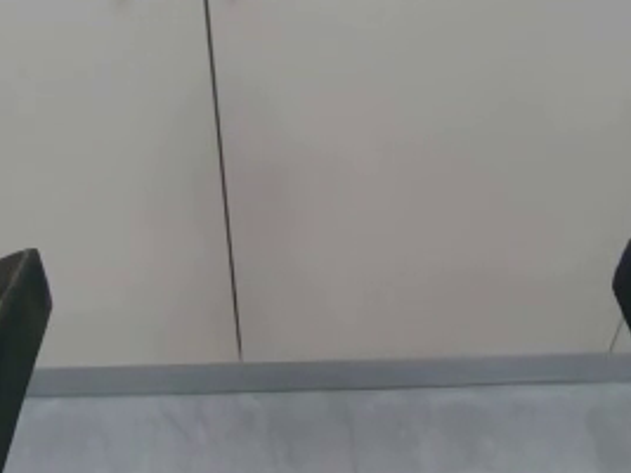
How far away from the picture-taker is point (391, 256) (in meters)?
0.832

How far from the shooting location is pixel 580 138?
747mm

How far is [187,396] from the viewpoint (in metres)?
1.039

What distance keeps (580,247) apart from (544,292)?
2.75 inches

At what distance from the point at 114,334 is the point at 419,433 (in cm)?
40.9

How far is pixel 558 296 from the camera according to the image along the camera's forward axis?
34.90 inches

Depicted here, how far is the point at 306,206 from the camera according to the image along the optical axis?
0.782 metres

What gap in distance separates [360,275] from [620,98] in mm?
308

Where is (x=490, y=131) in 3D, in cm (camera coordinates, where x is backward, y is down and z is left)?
(-73.5, -9.6, -16.1)

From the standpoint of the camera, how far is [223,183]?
756 millimetres

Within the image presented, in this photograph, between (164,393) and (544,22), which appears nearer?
(544,22)

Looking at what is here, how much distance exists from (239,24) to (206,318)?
35.6 cm

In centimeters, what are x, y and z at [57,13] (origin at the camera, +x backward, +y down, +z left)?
(-63.6, -18.1, 21.0)

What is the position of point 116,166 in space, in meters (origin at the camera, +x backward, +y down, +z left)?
(-0.735, -0.066, 0.189)

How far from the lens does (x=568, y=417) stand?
101.2 cm

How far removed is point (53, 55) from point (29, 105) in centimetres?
5.7

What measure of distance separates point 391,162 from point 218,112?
0.562ft

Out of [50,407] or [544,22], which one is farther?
[50,407]

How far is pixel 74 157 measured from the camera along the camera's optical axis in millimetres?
726

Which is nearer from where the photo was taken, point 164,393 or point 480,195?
point 480,195

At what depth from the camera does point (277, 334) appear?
90.5 cm
